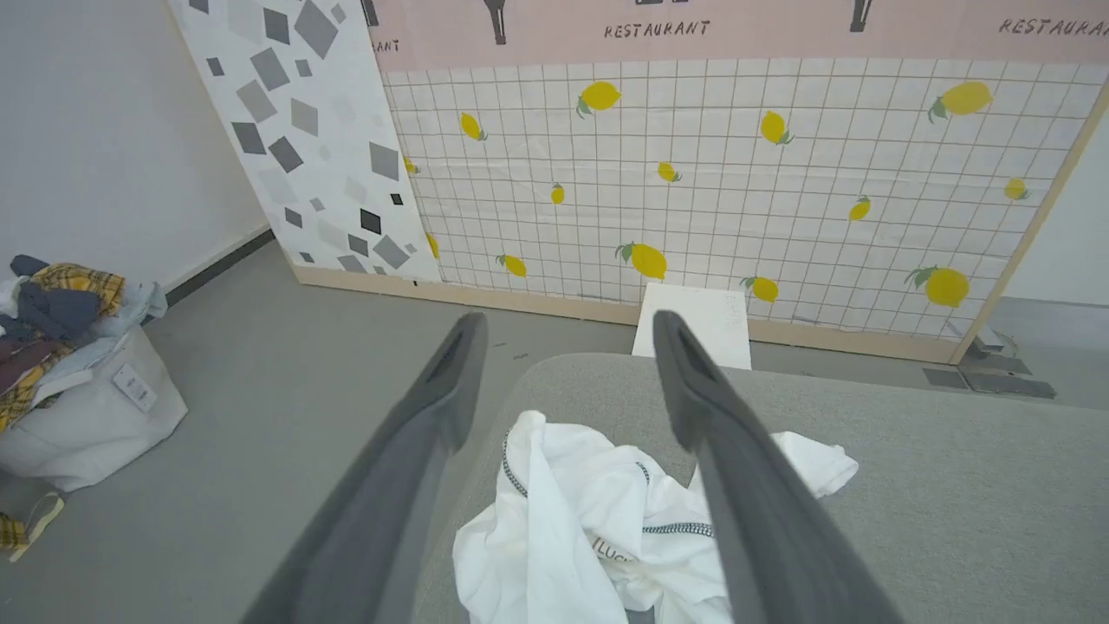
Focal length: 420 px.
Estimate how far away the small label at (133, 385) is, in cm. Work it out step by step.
Physical size ≈ 10.4 cm
Opposite edges: (118, 371), (153, 405)
Apparent size = √((153 - 118)² + (405 - 371)²) = 49 px
Depth = focal length × physical size / apparent size = 420 × 10.4 / 49 = 89.1 cm
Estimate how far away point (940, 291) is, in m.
0.823
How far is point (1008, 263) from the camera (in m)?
0.753
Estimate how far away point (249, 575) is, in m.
0.704
